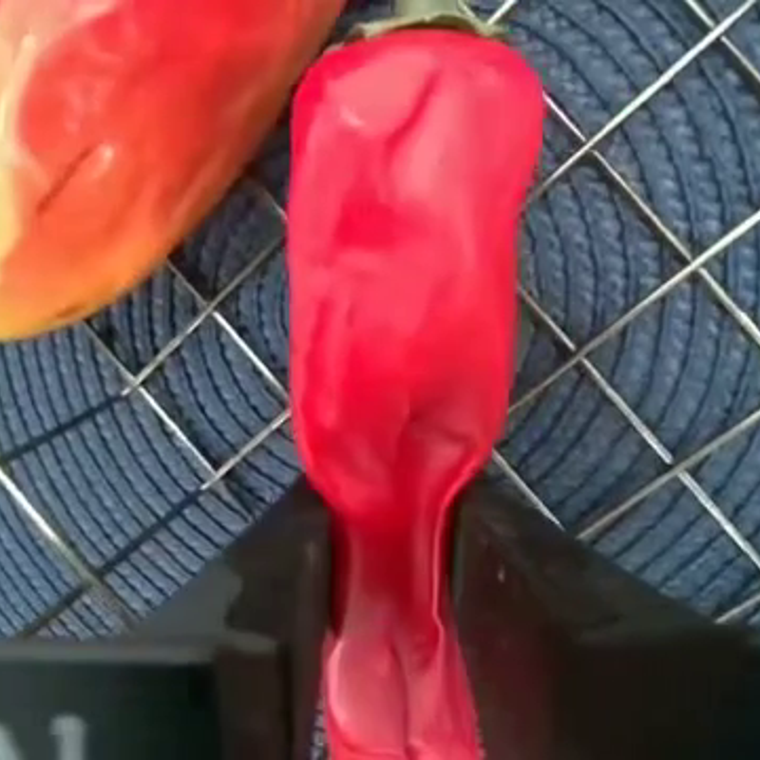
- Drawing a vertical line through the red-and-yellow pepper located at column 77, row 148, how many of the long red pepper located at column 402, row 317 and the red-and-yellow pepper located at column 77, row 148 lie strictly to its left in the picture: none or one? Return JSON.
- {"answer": "none"}
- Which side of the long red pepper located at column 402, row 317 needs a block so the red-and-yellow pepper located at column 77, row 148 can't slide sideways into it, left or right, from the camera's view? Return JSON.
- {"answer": "left"}
